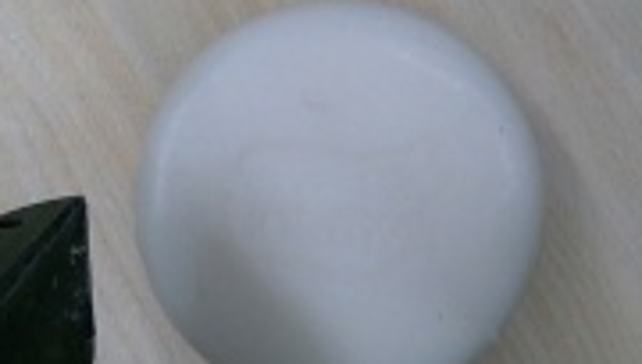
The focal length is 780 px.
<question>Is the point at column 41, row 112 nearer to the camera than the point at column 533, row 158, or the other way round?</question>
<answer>point at column 533, row 158</answer>
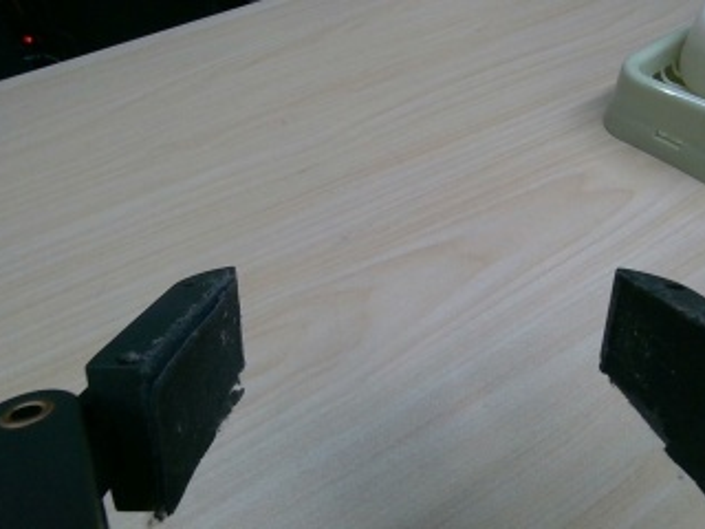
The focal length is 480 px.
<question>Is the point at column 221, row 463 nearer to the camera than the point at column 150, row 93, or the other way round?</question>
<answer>point at column 221, row 463</answer>
